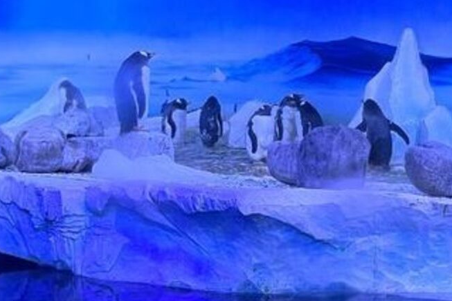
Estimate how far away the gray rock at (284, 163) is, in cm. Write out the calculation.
Edge pixels: (283, 141), (283, 183)
Physical size ≈ 27.0 cm
Size in the image = 183 − 141 = 42 px
Focal length ≈ 870 px
Depth = focal length × physical size / size in the image = 870 × 27.0 / 42 = 559.3 cm
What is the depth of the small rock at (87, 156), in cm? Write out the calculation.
Edge pixels: (64, 143), (108, 143)
Physical size ≈ 33.7 cm
Size in the image = 108 − 64 = 44 px
Depth = focal length × physical size / size in the image = 870 × 33.7 / 44 = 666.3 cm
